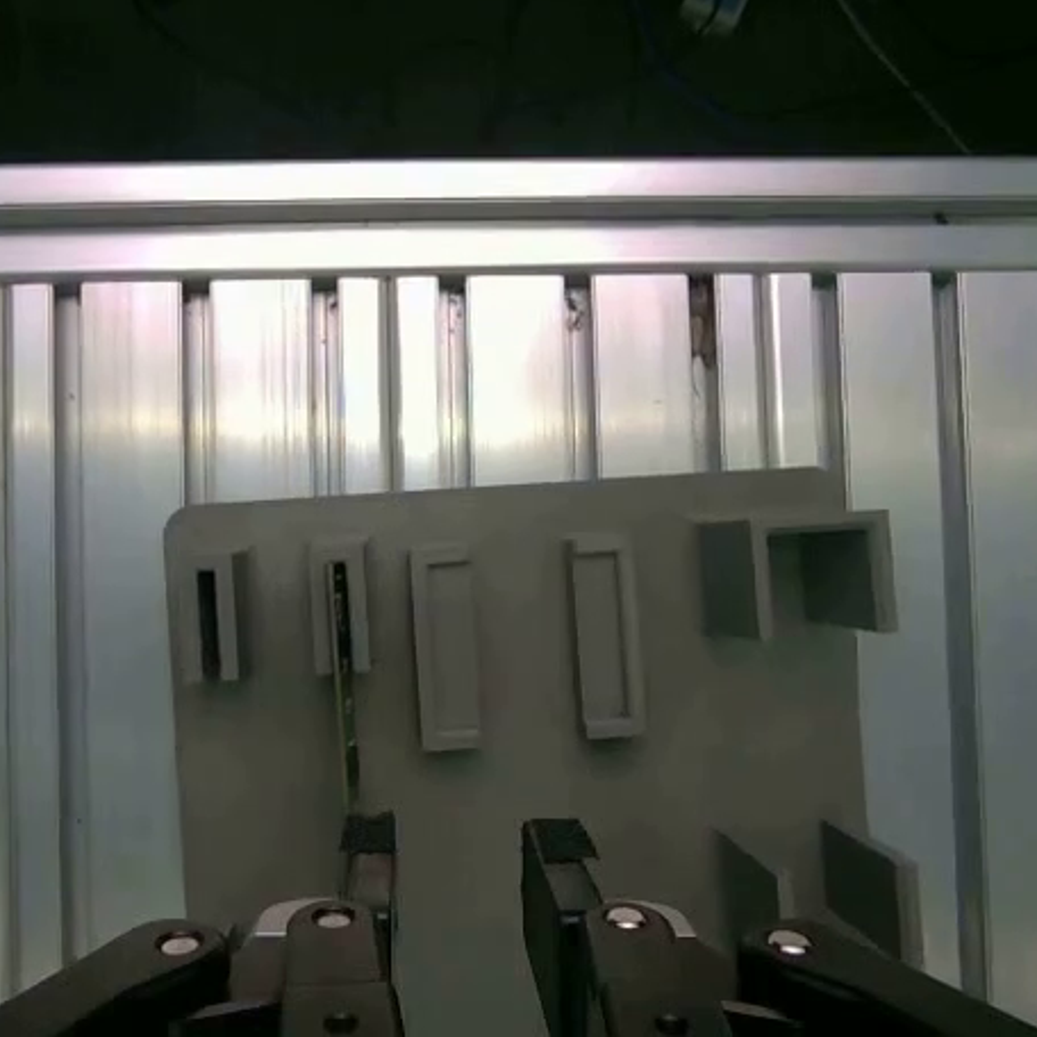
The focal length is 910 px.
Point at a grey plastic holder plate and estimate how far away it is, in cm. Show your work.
Position in the image: (701, 731)
Edges: (184, 780), (858, 740)
Apparent size = sqrt((858 - 184)^2 + (780 - 740)^2) = 675 px
True size ≈ 20.5 cm
Depth = focal length * true size / apparent size = 910 * 20.5 / 675 = 27.6 cm
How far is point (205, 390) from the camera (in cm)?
28.3
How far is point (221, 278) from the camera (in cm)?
28.3
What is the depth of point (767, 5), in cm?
113.4
